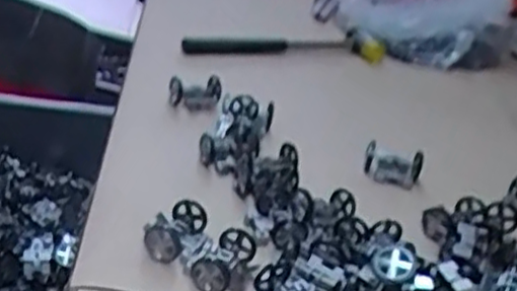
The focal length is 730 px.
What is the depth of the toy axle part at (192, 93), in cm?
72.3
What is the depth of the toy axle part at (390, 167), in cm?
65.0
